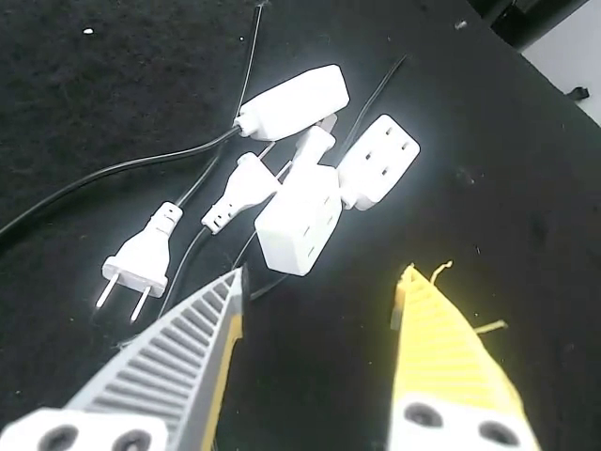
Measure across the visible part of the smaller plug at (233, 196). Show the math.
Real size ~ 4.0 cm
Edges: (203, 225), (266, 167)
Size in pixels = sqrt((266 - 203)**2 + (225 - 167)**2) = 86 px
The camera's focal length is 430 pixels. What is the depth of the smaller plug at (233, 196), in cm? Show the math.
Depth = focal length * real size / size in pixels = 430 * 4.0 / 86 = 20.0 cm
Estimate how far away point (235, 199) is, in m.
0.19
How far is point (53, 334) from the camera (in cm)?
15.3
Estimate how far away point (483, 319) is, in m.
0.24
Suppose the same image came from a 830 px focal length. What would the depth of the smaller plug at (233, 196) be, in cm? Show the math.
Depth = focal length * real size / size in pixels = 830 * 4.0 / 86 = 38.6 cm
